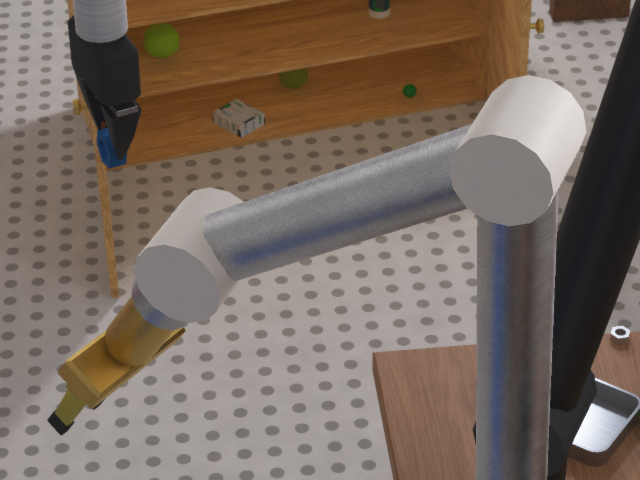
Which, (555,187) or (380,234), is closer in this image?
(555,187)

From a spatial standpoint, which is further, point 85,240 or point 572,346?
point 85,240

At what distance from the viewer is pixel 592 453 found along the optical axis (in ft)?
5.756

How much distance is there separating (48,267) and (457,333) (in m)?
0.761

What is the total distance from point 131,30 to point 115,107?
2037mm

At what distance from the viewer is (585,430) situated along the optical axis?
1802mm

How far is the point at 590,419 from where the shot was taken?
1815 mm

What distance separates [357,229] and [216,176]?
2.214 m

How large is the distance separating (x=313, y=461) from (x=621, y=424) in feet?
3.474

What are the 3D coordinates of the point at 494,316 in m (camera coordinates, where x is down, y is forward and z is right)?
(0.054, 1.242, 0.123)

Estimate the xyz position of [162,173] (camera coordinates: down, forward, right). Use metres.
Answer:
(-0.130, 3.445, -0.308)

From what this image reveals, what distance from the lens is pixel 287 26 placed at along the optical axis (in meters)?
3.565

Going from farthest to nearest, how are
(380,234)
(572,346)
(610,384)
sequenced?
1. (610,384)
2. (572,346)
3. (380,234)

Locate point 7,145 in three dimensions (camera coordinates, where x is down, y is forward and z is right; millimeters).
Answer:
(-190, 3530, -627)

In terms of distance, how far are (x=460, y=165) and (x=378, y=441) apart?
171.9cm

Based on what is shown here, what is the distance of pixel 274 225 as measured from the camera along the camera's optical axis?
4.137 feet

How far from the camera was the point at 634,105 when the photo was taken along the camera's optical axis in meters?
1.329

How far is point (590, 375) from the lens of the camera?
160.1cm

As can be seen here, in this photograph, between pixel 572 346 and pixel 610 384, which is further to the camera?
pixel 610 384

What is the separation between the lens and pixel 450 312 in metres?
3.094

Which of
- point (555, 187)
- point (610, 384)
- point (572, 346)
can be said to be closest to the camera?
point (555, 187)

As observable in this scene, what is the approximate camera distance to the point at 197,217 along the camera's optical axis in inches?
51.60

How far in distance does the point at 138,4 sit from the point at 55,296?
593 millimetres
